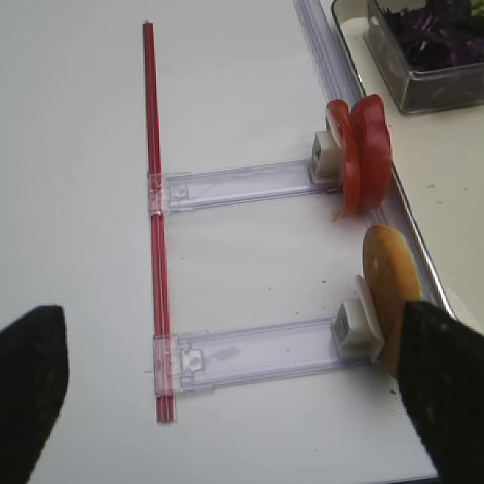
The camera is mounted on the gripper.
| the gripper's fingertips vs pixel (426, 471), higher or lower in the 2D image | Higher |
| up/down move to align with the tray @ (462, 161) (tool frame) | Down: 0.033 m |
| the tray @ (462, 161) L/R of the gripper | Right |
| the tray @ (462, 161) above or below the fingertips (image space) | Above |
